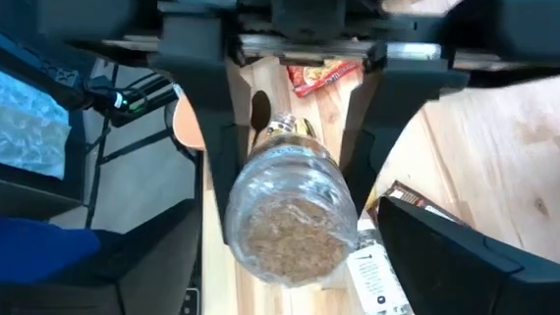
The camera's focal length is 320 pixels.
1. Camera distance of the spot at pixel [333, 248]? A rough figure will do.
0.1 m
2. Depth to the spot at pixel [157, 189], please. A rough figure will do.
1.9 m
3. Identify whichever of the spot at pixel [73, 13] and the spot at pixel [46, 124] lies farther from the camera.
The spot at pixel [46, 124]
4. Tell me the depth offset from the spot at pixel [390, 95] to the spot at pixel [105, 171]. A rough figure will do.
2.1 m
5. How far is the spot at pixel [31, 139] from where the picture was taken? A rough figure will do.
2.0 m
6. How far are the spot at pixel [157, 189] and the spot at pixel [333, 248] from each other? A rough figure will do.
2.0 m
